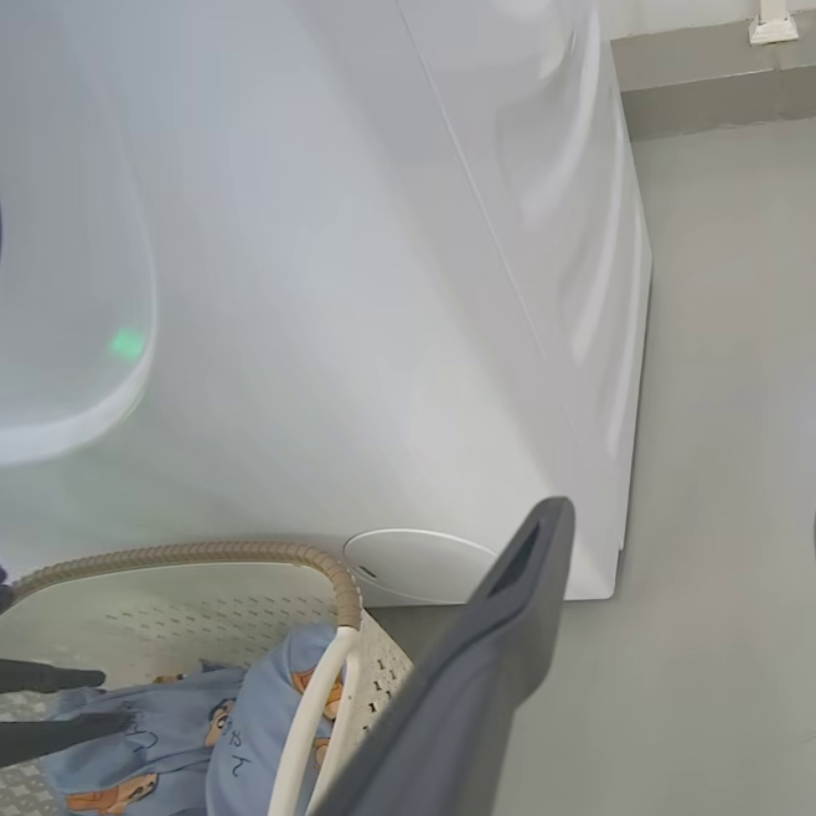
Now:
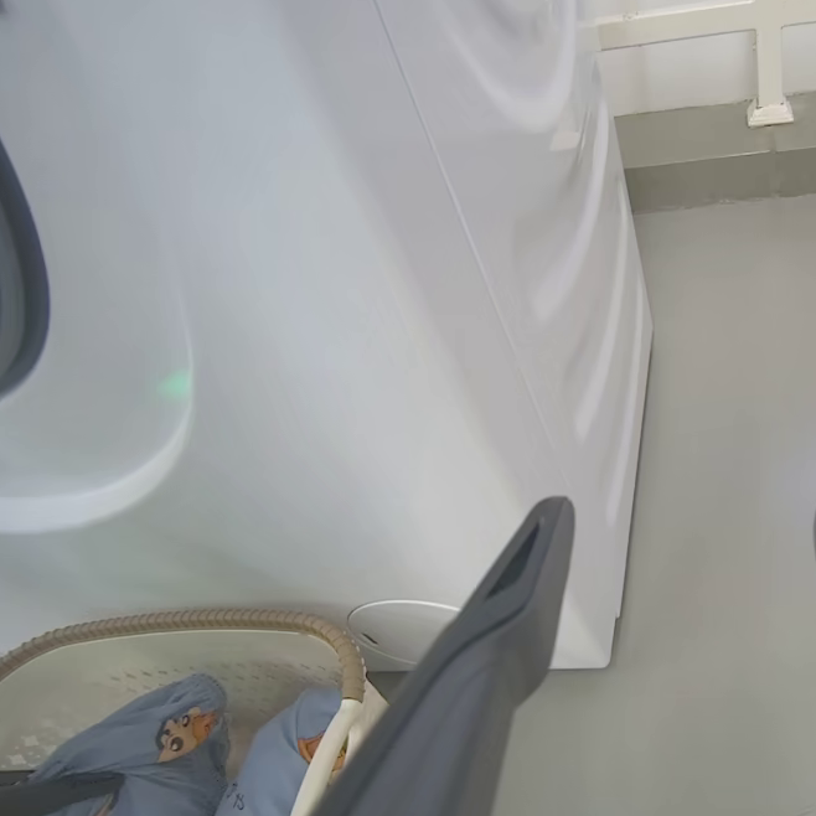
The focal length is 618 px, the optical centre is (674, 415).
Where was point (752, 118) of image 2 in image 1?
[754, 35]
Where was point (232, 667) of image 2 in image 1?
[229, 603]
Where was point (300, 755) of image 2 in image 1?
[294, 688]
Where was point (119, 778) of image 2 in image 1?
[126, 717]
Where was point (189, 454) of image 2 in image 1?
[158, 375]
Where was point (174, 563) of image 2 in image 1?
[159, 496]
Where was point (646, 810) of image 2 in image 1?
[652, 736]
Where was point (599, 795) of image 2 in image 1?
[605, 723]
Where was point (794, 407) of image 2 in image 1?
[800, 337]
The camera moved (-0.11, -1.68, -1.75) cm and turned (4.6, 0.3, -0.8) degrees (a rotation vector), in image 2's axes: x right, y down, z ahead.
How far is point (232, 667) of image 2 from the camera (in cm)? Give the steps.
Same point in image 1: (229, 603)
Lens distortion: too large to triangulate
Estimated depth ≈ 38.4 cm
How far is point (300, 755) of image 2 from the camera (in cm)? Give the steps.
Same point in image 1: (294, 688)
Lens distortion: too large to triangulate
Estimated depth ≈ 31.9 cm
